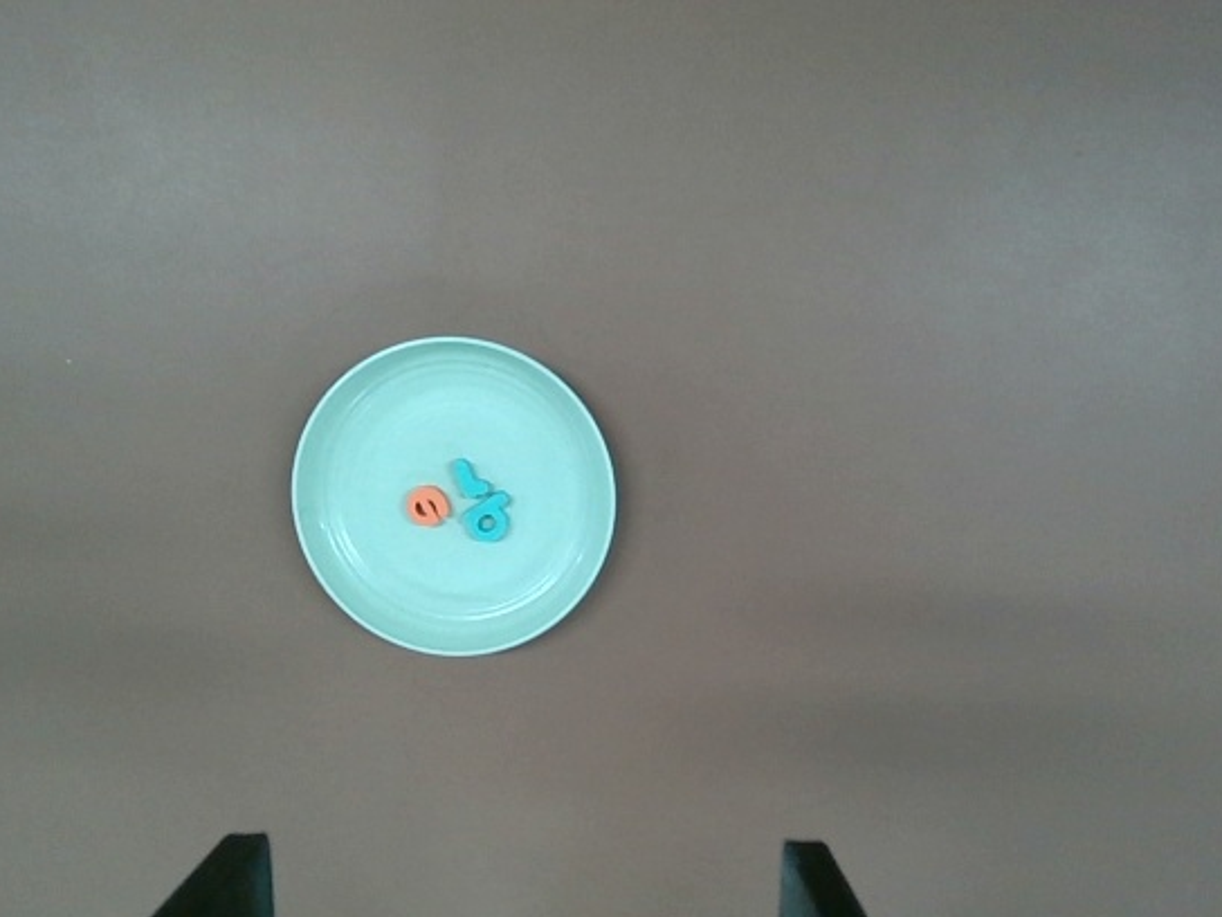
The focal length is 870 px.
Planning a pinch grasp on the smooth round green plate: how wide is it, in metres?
0.199 m, roughly.
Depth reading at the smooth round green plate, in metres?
Close to 0.555 m.
